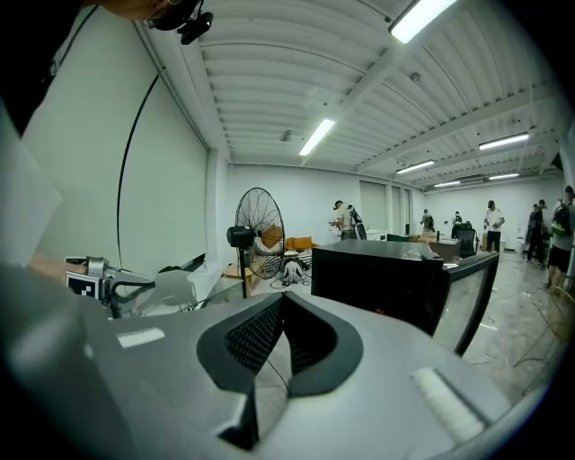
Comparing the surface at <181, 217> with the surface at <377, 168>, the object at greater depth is the surface at <377, 168>.
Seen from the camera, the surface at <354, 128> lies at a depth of two hundred thirty-seven centimetres.
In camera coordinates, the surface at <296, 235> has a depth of four hundred twenty-one centimetres.
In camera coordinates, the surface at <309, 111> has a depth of two hundred four centimetres.
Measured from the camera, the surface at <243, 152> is three hundred fifty-two centimetres away.
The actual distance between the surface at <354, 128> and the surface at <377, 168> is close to two hundred sixty-six centimetres.
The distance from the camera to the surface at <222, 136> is two hundred fifty-three centimetres.
